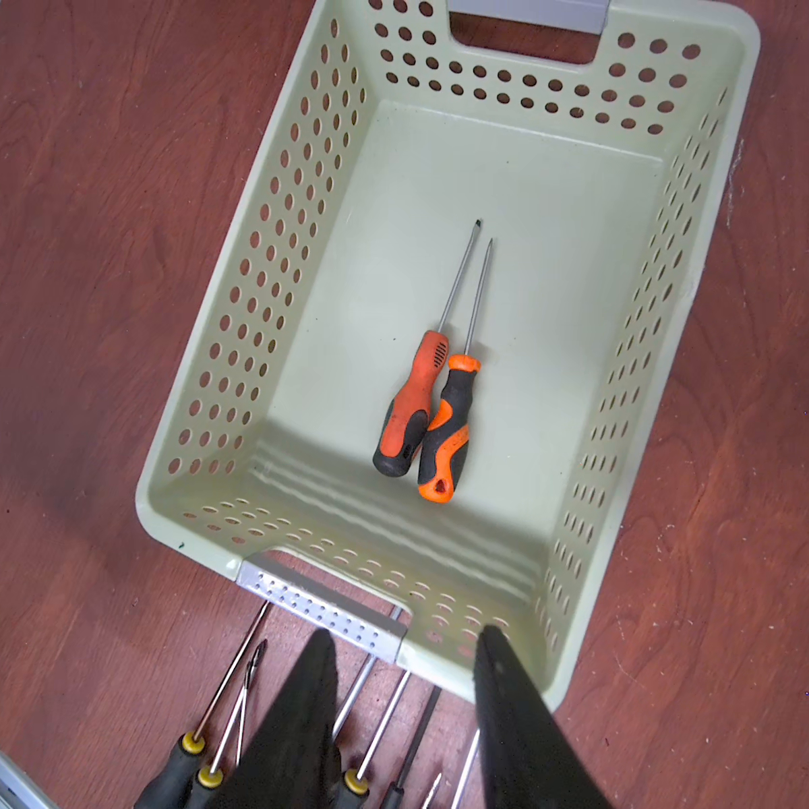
distance from fingertips to the screwdriver @ column 411, row 406: 17.5 centimeters
